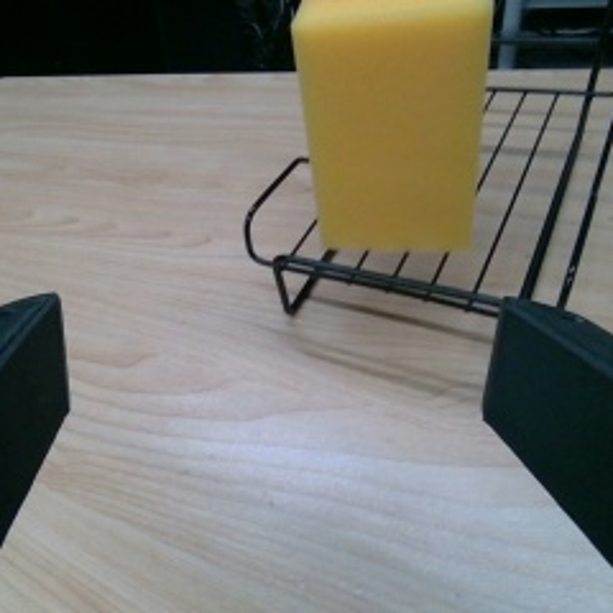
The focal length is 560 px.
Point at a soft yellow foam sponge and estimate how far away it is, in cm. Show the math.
Location: (392, 54)
Edges: (307, 125), (481, 125)
Span in the image = 481 − 307 = 174 px
Real span ≈ 6.6 cm
Depth = focal length × real span ÷ span in the image = 560 × 6.6 ÷ 174 = 21.2 cm
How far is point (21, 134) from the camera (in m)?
0.56
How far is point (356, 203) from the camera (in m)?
0.25
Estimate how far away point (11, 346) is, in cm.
7.8
